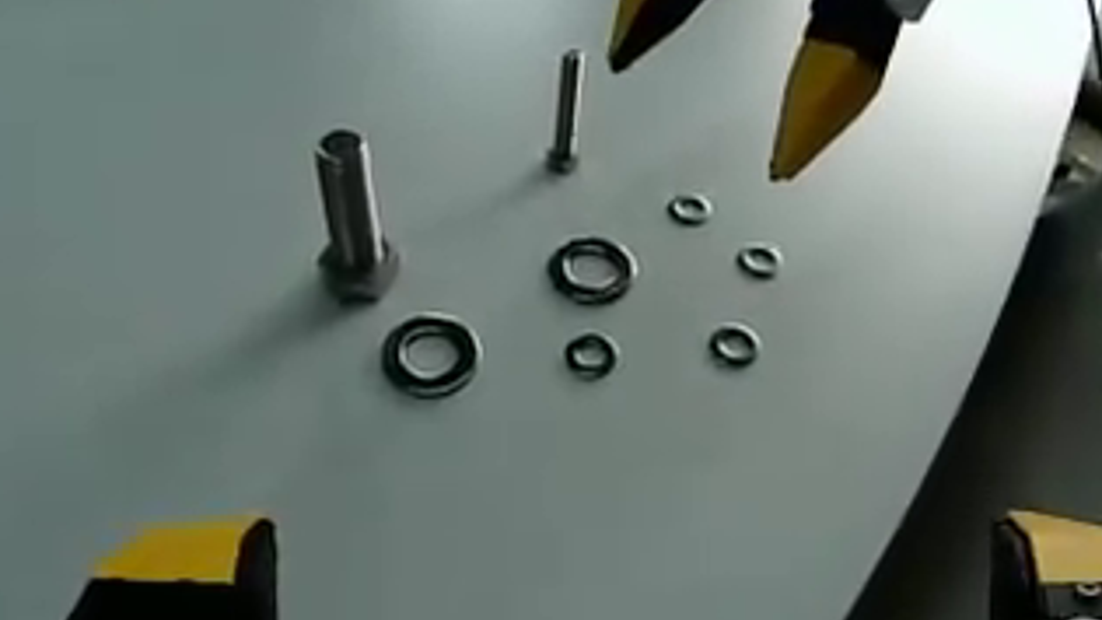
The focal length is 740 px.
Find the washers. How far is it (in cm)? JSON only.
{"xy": [435, 355], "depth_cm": 26.1}
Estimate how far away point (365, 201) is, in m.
0.26
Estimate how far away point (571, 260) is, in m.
0.31
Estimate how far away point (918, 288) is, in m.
0.32
